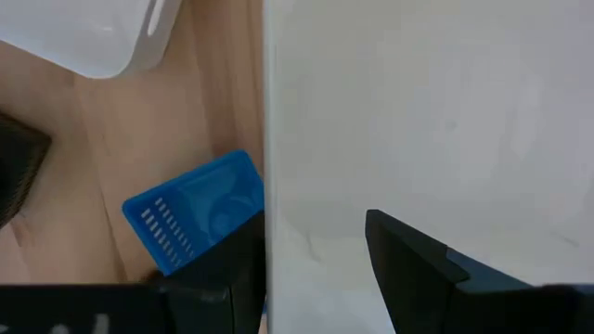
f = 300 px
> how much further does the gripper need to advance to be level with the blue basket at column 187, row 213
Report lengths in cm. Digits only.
16.8
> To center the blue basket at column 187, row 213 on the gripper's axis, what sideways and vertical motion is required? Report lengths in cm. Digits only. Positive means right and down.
[-11.8, 9.0]
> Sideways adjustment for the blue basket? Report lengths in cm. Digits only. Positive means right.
-11.8
